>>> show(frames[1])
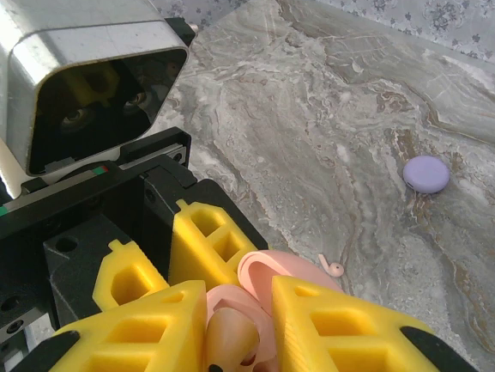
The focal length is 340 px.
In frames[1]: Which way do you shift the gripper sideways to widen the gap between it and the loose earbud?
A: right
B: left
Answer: B
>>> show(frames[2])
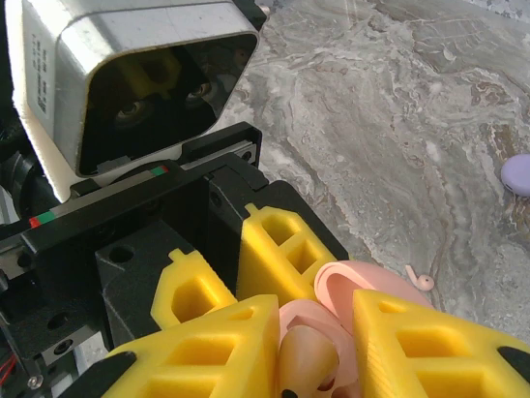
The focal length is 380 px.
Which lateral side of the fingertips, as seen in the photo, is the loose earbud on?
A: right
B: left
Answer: A
